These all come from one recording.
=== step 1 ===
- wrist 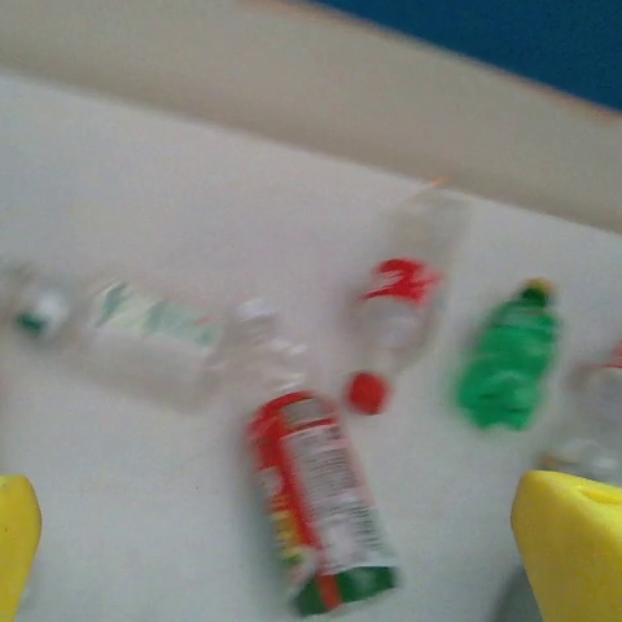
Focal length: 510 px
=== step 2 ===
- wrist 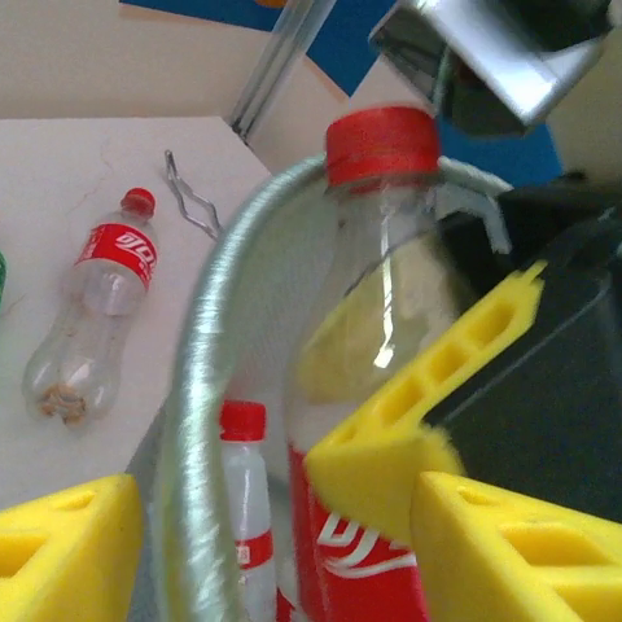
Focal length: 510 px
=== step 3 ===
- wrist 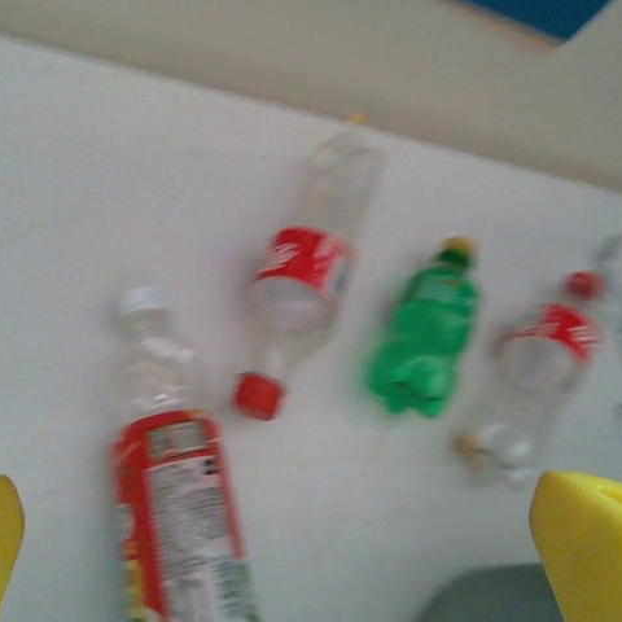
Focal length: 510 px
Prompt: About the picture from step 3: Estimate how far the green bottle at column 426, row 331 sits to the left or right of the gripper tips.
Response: right 11.0 centimeters

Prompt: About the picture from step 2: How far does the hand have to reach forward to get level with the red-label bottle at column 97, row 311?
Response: 26.1 centimeters

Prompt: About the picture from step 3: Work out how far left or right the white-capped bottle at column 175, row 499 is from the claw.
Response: left 4.6 centimeters

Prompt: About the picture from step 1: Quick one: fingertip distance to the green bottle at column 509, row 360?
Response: 36.1 centimeters

